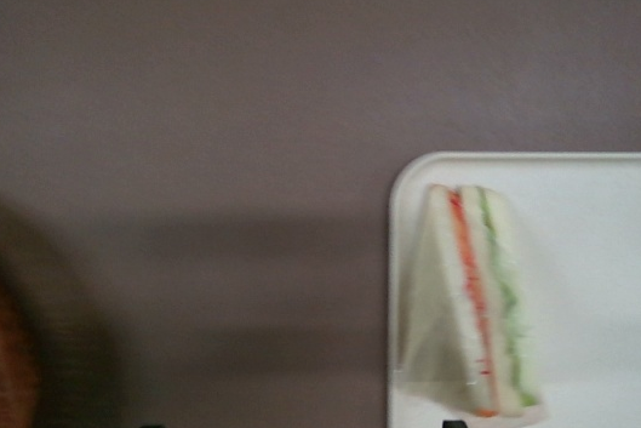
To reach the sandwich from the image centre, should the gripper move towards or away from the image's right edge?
towards
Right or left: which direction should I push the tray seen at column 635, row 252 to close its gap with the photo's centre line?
left
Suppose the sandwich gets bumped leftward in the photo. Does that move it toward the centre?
yes
